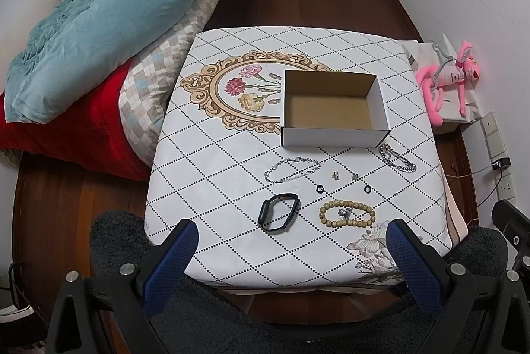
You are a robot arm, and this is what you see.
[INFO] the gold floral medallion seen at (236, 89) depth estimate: 17.9 in.
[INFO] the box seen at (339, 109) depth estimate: 17.3 in.
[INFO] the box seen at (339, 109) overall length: 7.8 in.
